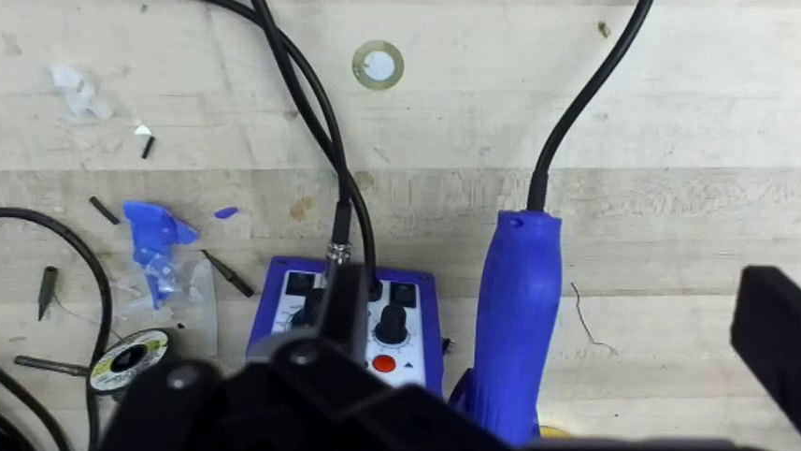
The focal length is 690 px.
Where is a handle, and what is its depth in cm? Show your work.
Location: (522, 267)
Edges: (477, 319), (551, 332)
Size in the image = sqrt((551 - 477)^2 + (332 - 319)^2) = 75 px
Real size ≈ 3.7 cm
Depth = focal length * real size / size in the image = 690 * 3.7 / 75 = 34.0 cm
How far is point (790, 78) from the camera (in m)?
0.37
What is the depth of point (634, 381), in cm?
48.5
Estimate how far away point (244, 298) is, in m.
0.43
